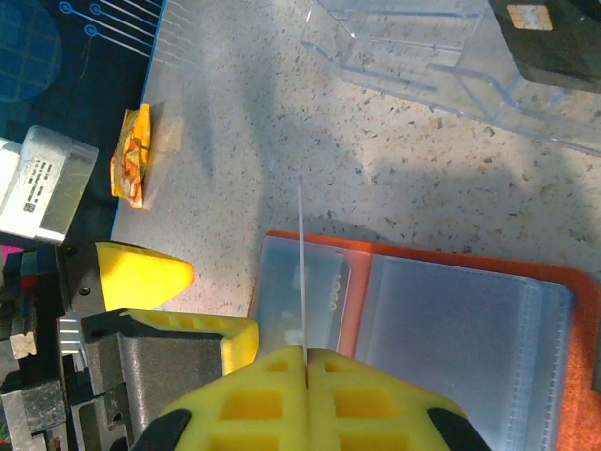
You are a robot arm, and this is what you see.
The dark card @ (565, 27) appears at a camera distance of 3.7 inches.
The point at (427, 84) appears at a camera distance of 6.2 inches.
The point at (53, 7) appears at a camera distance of 23.5 inches.
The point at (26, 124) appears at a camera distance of 23.4 inches.
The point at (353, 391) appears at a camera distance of 2.8 inches.
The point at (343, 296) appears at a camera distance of 6.0 inches.
